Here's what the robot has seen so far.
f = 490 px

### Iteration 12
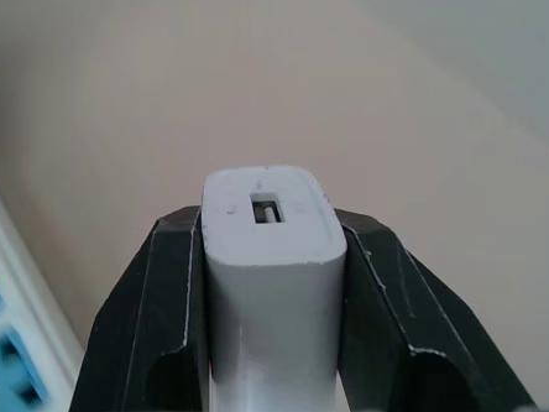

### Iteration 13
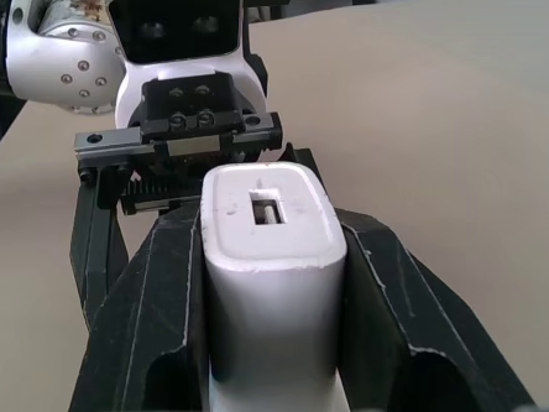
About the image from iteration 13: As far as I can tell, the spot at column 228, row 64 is 17.2 centimeters from the camera.
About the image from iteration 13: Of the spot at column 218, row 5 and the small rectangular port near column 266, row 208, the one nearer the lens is the small rectangular port near column 266, row 208.
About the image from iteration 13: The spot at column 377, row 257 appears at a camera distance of 7.3 centimeters.
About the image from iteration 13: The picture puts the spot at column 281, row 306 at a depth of 7.4 centimeters.
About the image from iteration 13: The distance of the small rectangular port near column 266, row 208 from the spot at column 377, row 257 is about 2.2 centimeters.
